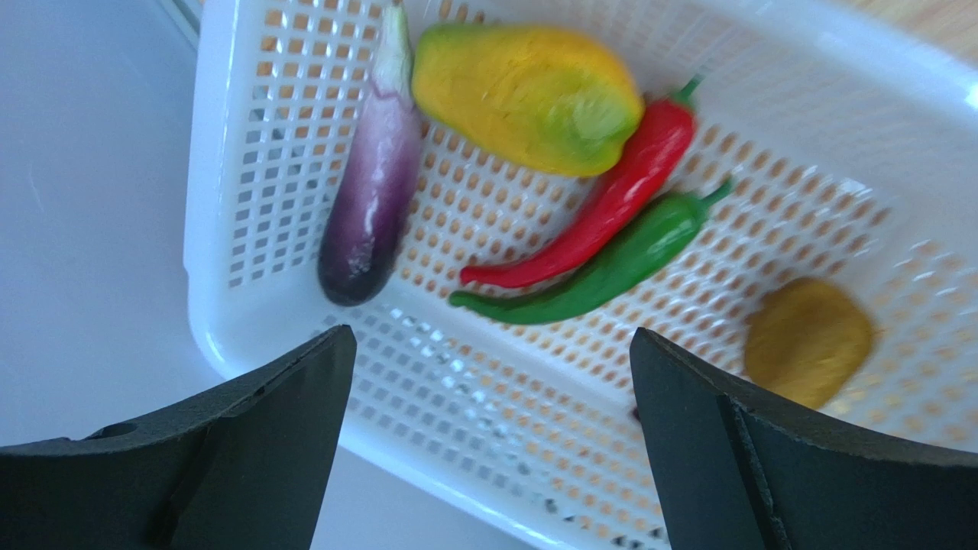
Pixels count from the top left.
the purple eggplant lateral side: left
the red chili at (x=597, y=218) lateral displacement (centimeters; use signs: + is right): 5.2
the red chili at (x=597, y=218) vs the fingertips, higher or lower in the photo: higher
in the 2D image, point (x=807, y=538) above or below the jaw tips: below
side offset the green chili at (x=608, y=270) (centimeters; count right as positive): 6.1
